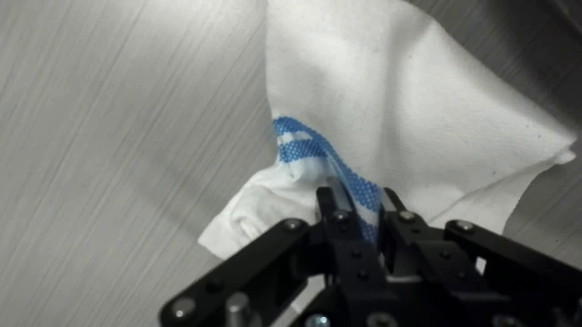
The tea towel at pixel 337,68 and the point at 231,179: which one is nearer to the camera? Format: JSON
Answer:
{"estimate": "tea towel at pixel 337,68"}
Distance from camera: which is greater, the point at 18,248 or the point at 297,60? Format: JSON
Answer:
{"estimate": "point at 18,248"}
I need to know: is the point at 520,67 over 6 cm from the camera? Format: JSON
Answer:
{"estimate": true}
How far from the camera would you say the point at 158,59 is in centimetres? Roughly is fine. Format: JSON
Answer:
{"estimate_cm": 17}
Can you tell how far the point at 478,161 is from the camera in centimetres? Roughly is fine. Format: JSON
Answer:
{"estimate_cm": 15}
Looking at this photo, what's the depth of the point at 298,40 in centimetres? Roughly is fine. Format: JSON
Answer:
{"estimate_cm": 15}
